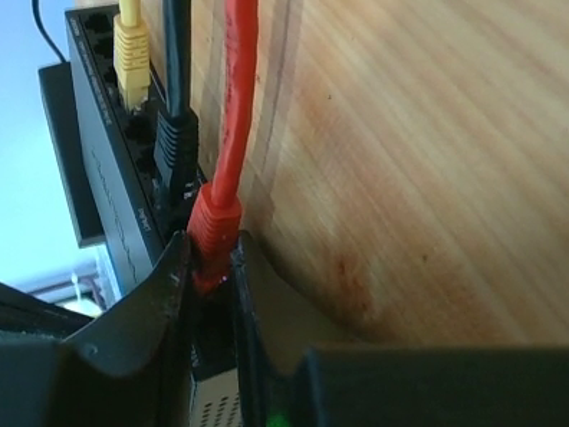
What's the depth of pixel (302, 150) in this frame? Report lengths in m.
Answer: 0.109 m.
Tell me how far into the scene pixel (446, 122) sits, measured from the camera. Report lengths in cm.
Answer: 7.1 cm.
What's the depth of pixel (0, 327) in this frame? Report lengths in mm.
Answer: 166 mm.
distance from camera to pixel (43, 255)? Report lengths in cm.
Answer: 67.5 cm.
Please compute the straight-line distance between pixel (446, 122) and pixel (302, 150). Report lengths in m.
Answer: 0.042 m.
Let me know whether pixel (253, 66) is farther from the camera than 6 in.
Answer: No.
